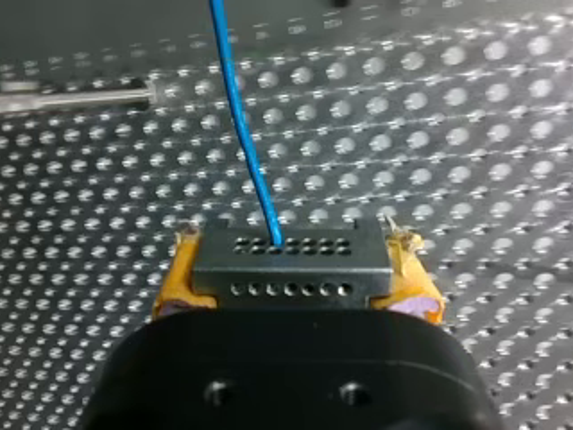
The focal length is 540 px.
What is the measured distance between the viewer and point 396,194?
297mm

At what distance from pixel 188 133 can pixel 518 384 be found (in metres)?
0.244

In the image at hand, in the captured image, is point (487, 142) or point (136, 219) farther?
point (136, 219)

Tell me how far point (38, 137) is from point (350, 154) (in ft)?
0.694

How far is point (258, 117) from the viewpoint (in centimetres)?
31.3

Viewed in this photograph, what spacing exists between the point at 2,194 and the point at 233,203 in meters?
0.179

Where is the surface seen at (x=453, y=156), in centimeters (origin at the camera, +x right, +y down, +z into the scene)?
(8.8, -3.1, 28.4)

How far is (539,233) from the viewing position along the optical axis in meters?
0.284

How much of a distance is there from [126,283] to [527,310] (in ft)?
0.835

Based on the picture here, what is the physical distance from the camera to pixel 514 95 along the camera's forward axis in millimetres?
269

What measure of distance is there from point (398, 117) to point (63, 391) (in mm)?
325

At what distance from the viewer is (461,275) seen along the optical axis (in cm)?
29.9

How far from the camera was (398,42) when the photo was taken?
28.0 centimetres

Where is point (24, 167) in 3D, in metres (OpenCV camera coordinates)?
(-0.180, -0.032, 0.376)

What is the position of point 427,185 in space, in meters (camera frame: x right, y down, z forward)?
(0.076, -0.016, 0.291)

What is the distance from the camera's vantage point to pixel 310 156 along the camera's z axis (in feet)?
1.010

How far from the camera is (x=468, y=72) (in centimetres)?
27.3

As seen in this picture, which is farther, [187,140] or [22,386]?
[22,386]

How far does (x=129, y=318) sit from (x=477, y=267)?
0.770 ft

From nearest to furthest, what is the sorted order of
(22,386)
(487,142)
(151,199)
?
1. (487,142)
2. (151,199)
3. (22,386)

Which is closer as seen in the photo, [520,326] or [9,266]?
[520,326]

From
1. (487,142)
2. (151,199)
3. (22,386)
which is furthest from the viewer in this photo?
(22,386)

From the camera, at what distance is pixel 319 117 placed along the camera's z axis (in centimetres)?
30.1
